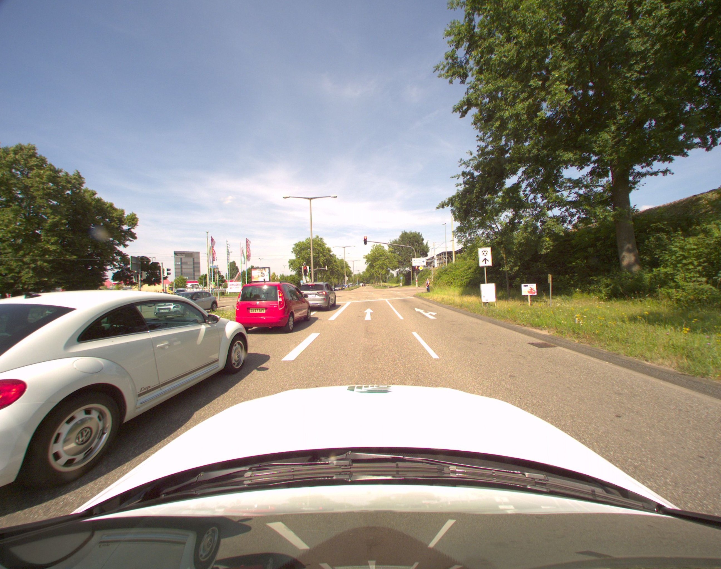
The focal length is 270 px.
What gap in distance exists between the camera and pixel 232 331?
4564mm

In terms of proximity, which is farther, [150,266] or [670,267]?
[150,266]

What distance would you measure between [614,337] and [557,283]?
12371mm

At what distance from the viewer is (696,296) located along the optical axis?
8950 mm

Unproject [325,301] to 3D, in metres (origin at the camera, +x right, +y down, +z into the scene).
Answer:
(-2.19, 1.03, 14.85)

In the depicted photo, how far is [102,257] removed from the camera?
142 ft

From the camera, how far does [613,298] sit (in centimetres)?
1230

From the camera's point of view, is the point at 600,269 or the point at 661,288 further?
the point at 600,269

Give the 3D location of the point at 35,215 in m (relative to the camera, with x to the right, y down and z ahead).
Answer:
(-45.14, -9.14, 36.94)

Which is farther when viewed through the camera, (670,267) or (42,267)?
(42,267)

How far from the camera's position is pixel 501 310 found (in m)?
11.3

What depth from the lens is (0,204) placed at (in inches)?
1394

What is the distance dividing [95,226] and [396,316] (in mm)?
56429

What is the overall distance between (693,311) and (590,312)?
7.48 ft

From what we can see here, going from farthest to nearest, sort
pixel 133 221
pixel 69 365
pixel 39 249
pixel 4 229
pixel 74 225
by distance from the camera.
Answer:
1. pixel 133 221
2. pixel 74 225
3. pixel 39 249
4. pixel 4 229
5. pixel 69 365

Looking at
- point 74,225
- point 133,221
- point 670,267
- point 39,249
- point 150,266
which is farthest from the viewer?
point 150,266

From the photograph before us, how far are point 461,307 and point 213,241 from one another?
176 ft

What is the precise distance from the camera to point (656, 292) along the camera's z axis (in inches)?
423

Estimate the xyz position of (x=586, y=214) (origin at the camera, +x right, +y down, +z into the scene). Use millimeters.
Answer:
(10641, -3274, 12989)

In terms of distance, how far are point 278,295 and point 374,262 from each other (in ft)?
236

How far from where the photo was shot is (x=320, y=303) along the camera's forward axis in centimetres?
1461

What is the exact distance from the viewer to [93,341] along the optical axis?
2.45m

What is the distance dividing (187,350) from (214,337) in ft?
2.09
